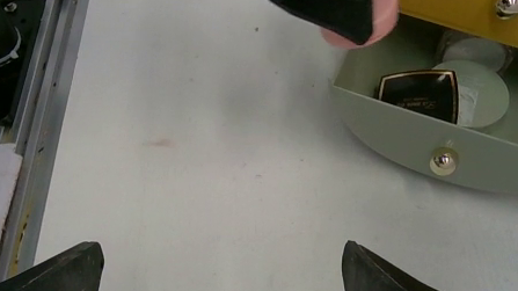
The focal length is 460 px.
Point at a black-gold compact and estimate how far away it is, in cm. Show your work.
Position in the image: (429, 93)
Edge pixels: (382, 77), (458, 98)
Apparent span = sqrt((458 - 382)^2 + (98 - 77)^2) = 79 px
Real span ≈ 6.7 cm
Depth = focal length * real span / apparent span = 460 * 6.7 / 79 = 39.0 cm
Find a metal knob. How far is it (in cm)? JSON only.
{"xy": [511, 4], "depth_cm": 33.6}
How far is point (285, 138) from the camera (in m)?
0.454
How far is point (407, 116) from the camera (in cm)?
35.3
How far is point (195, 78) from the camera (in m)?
0.495
